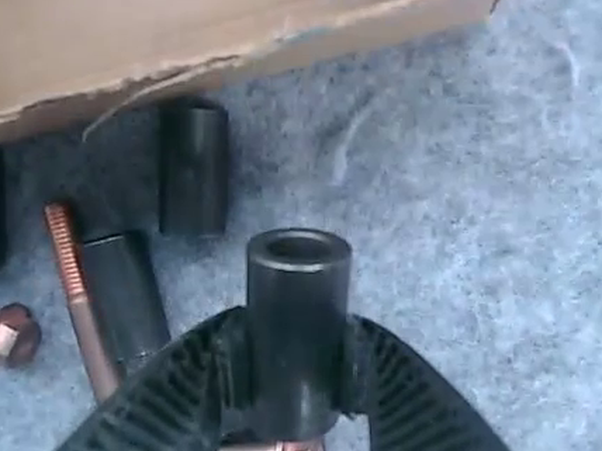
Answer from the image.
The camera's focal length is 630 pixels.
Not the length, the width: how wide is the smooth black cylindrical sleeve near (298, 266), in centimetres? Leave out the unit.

1.8

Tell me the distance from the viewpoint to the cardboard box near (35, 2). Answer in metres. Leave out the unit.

0.179

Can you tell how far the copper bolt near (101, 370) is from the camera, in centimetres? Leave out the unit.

18.2

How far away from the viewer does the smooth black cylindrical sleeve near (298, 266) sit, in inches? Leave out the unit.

4.3

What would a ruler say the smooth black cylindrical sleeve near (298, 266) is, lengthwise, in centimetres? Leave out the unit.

3.9

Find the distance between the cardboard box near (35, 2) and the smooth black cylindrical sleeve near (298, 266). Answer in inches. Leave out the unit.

4.9

